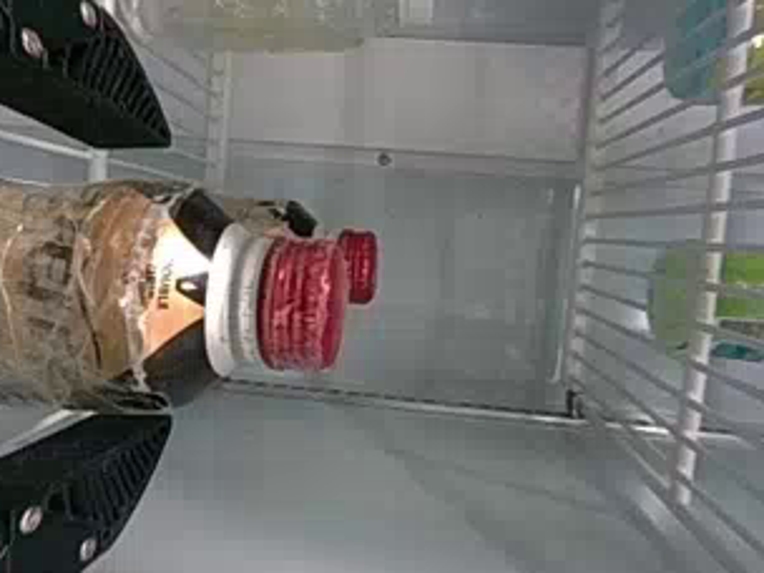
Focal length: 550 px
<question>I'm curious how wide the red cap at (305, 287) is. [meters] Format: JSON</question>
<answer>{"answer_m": 0.022}</answer>
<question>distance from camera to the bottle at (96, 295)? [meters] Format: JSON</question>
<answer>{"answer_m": 0.133}</answer>
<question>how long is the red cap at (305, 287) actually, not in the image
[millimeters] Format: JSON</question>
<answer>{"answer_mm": 33}</answer>
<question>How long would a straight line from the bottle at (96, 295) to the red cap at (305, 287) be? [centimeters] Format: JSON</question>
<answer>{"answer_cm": 5.1}</answer>
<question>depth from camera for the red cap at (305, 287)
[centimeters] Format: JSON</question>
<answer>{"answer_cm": 13.6}</answer>
